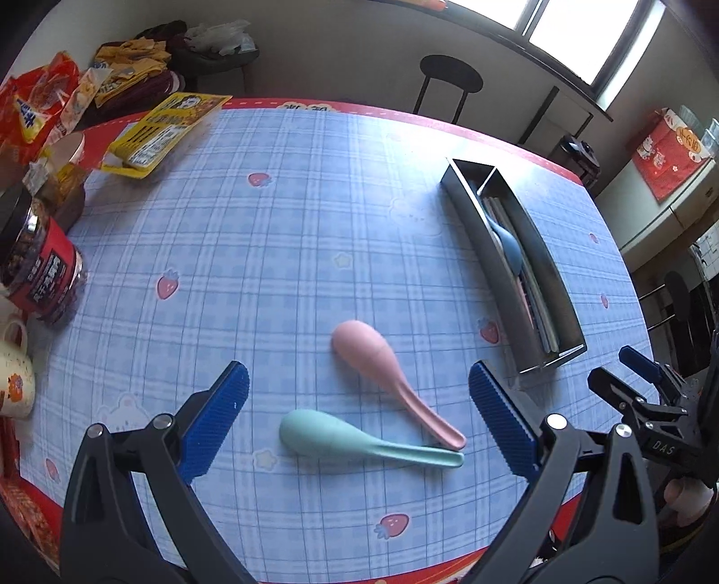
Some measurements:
How far is point x=552, y=241 from me, looking through this camera, in inches? Tell me briefly.
Point x=552, y=241 is at a depth of 14.3 inches.

At what distance from the camera does point x=481, y=295 appear, in inches? Tell me briefly.
Along the camera's viewing axis, point x=481, y=295 is 11.1 inches out.

Based on this photo, what's the distance between point x=344, y=431 and point x=178, y=242, in inches? Tell me briefly.
The real-world distance between point x=344, y=431 and point x=178, y=242 is approximately 9.4 inches.

Next: point x=178, y=242 or point x=344, y=431, which is closer to the camera? Tell me briefly.
Of point x=344, y=431 and point x=178, y=242, the one nearer the lens is point x=344, y=431.

Is point x=528, y=92 nearer to the camera than point x=482, y=313, or the other way round? Tell me briefly.
Comparing point x=482, y=313 and point x=528, y=92, the smaller distance from the camera belongs to point x=482, y=313.

Does point x=545, y=227 fall at a range of less than 10 inches from the camera? Return a boolean.
false

